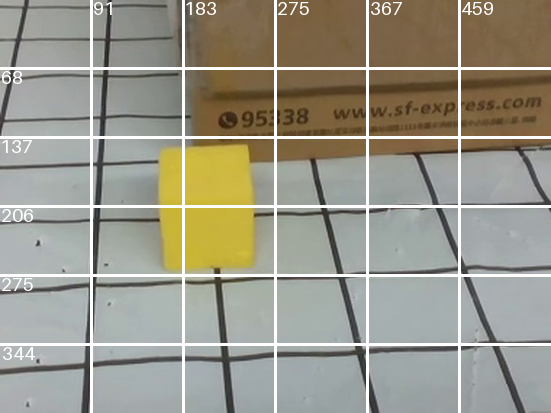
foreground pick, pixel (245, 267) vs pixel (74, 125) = pixel (245, 267)
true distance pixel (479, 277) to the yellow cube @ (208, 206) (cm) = 11
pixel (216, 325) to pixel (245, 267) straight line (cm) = 3
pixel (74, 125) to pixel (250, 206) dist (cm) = 13
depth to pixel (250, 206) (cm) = 33
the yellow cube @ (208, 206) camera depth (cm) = 33
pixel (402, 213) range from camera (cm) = 38
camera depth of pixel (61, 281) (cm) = 34
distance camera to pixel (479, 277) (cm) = 35
